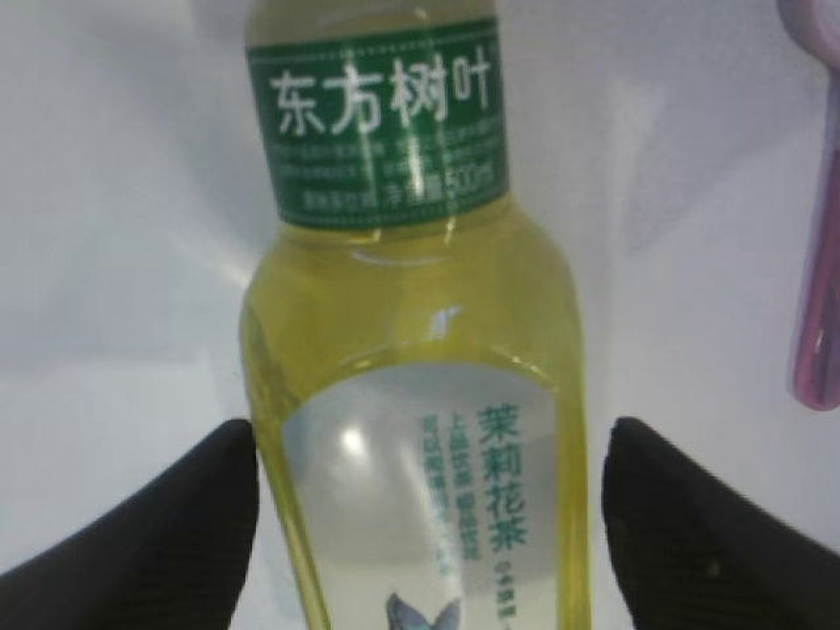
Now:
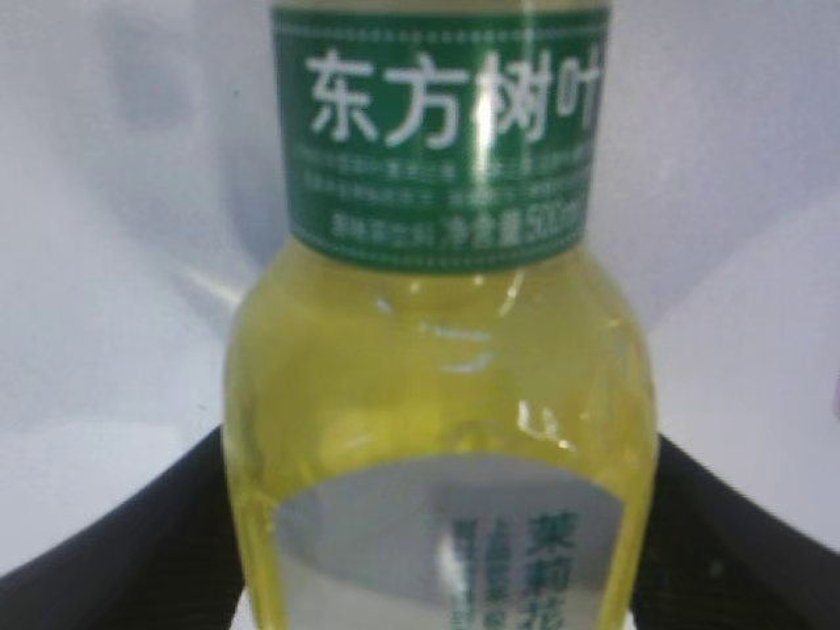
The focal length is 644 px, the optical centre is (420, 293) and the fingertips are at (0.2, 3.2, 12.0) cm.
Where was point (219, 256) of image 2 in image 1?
[232, 244]
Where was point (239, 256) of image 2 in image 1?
[245, 249]
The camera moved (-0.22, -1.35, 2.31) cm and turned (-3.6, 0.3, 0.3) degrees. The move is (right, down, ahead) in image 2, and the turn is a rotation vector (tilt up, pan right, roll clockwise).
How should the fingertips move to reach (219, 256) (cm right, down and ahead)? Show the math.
Match in image 1: (232, 244)
Lens distortion: small
Without the rotation = (232, 244) rotated by (3.6, -0.3, -0.3) degrees = (227, 204)
Parallax in y = 204 − 256 = -52 px
Pixels from centre = 204 − 293 = -89 px
Depth = (focal length × move down − pixels from centre × move ahead) ÷ parallax = (644 × (-1.35) − (-89) × 2.31) ÷ (-52) = (-869.4 − (-205.59)) ÷ (-52) = -663.81 ÷ (-52) = 12.8 cm
Right of the camera = (x − centre x) × depth ÷ focal length = (219 − 420) × 12.8 ÷ 644 = -4.0 cm
Down from the camera = (y − centre y) × depth ÷ focal length = (256 − 293) × 12.8 ÷ 644 = -0.7 cm
From the fingertips = (right, down, depth) − fingertips = (-4.0, -0.7, 12.8) − (0.2, 3.2, 12.0) = (-4.2, -3.9, 0.8) cm
Between the fingers? no
